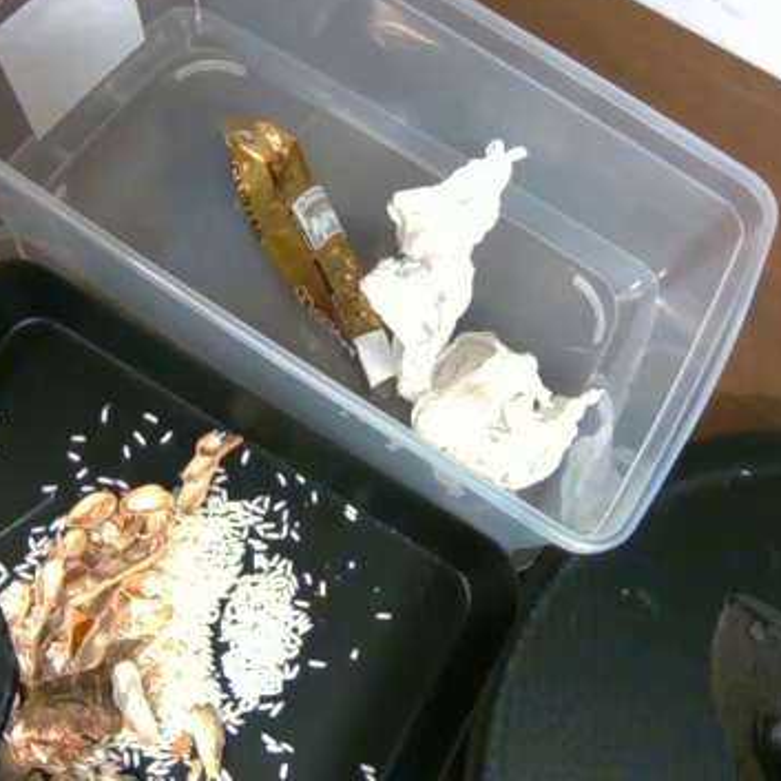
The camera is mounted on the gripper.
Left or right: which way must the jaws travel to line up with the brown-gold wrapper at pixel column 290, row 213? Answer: Left
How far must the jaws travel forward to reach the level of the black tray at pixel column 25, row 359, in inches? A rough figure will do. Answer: 9 inches
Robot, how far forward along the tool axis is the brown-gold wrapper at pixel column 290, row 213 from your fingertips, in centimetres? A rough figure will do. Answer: 29 centimetres
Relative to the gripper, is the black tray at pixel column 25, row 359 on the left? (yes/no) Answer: Yes
